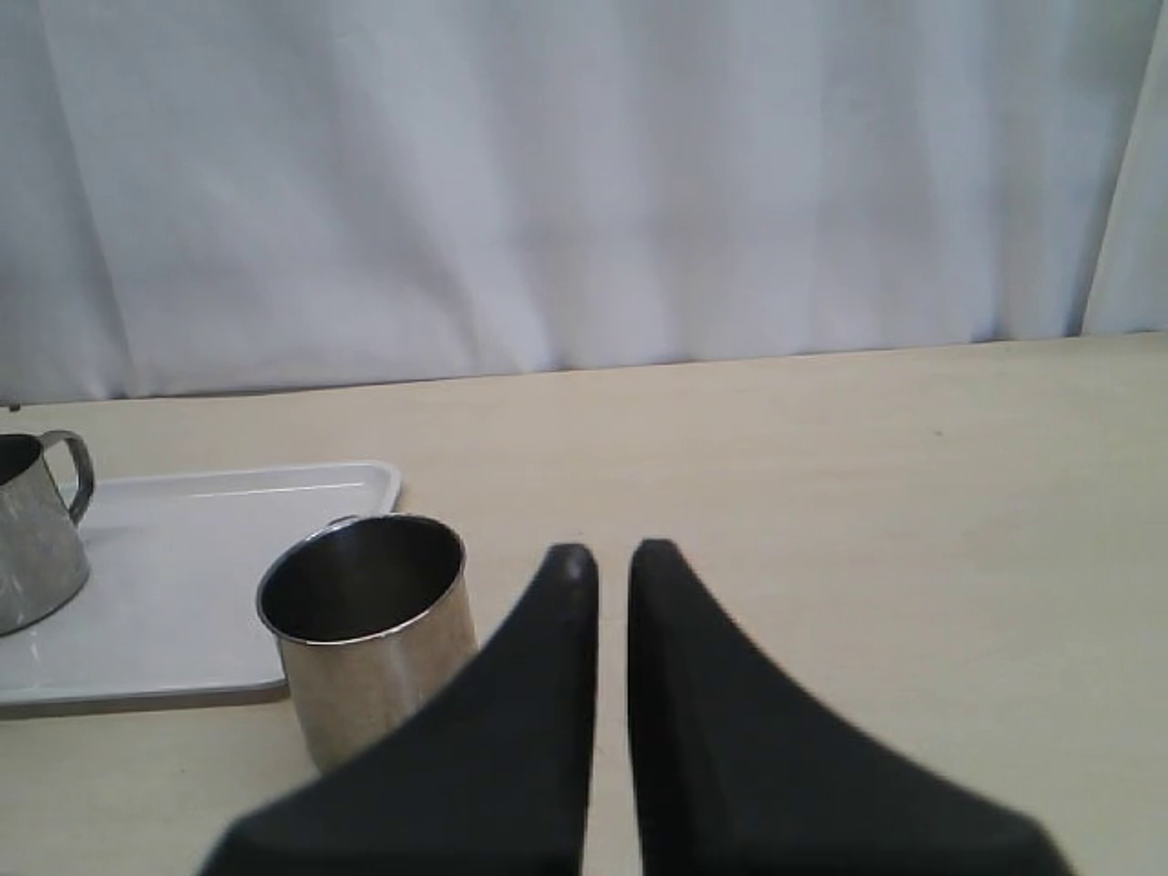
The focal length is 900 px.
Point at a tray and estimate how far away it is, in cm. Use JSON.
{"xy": [165, 630], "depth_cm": 46.9}
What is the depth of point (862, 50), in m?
0.606
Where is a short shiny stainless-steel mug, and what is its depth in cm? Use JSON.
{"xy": [362, 603], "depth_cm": 40.8}
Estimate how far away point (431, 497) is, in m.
0.565
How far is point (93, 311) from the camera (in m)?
0.721
